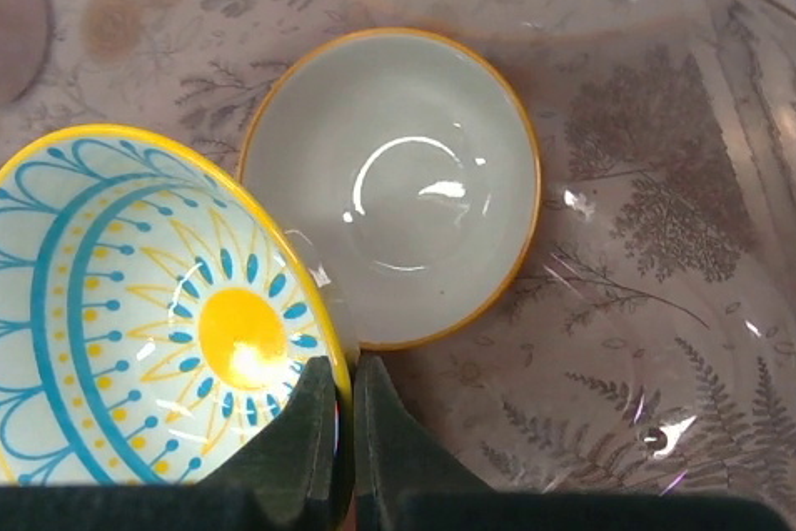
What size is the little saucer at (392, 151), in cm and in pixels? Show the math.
Physical size ≈ 10.6 cm
Edges: (314, 52), (496, 298)
Apparent size = √((496 − 314)² + (298 − 52)²) = 306 px
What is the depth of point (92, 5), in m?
0.338
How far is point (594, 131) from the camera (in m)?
0.254
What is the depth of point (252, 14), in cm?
30.5
